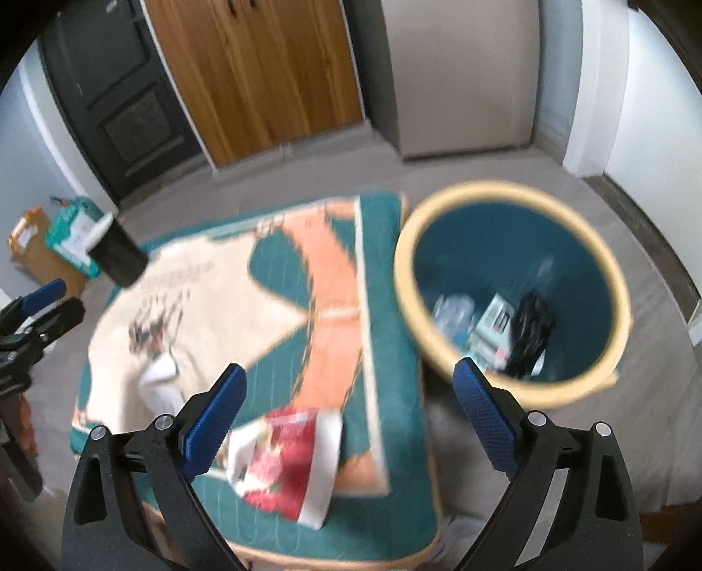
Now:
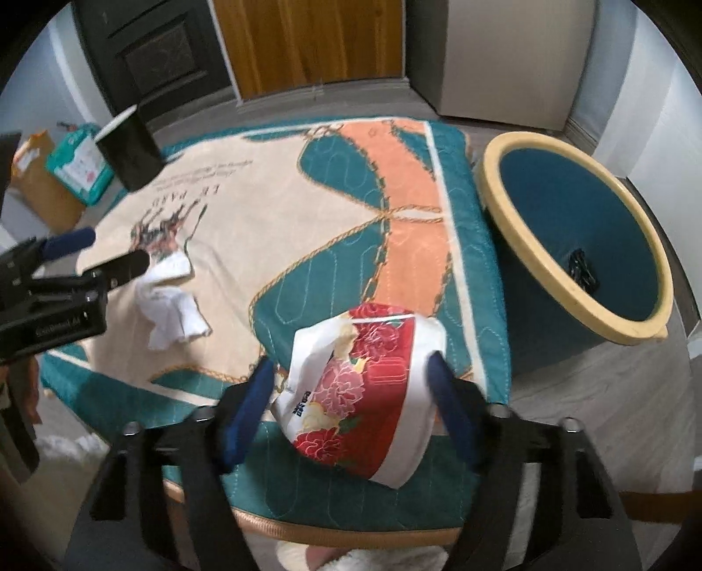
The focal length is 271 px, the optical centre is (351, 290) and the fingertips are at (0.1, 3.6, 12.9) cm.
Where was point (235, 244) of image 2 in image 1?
[204, 348]
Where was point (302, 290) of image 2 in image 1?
[251, 389]
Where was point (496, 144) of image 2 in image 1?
[416, 216]
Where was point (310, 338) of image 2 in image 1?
[239, 435]
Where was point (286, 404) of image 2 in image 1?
[230, 476]
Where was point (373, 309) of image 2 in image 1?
[284, 413]
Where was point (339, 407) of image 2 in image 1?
[268, 476]
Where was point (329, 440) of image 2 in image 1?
[264, 496]
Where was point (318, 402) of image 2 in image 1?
[254, 473]
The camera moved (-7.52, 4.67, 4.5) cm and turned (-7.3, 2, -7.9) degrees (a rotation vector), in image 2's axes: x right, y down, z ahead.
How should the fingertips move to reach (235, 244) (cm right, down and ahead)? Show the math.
Match in image 1: (204, 348)
Lens distortion: too large to triangulate
Depth ≈ 21.3 cm
Right of the camera ≈ -9.9 cm
Down from the camera ≈ -3.9 cm
Offset = (right, down, depth) - fingertips = (-9.9, -3.9, 21.3) - (0.1, 3.6, 12.9) = (-10.0, -7.5, 8.4) cm
Between the fingers? no
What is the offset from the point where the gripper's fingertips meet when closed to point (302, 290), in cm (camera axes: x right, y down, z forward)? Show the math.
Match in image 1: (251, 389)
Lens distortion: too large to triangulate
Depth ≈ 18.4 cm
Right of the camera = (x - centre x) × depth / focal length = (302 - 351) × 18.4 / 271 = -3.3 cm
Down from the camera = (y - centre y) × depth / focal length = (290 - 290) × 18.4 / 271 = 0.0 cm
Offset = (right, down, depth) - fingertips = (-3.3, 0.0, 18.4) - (0.1, 3.6, 12.9) = (-3.4, -3.6, 5.5) cm
Between the fingers? no
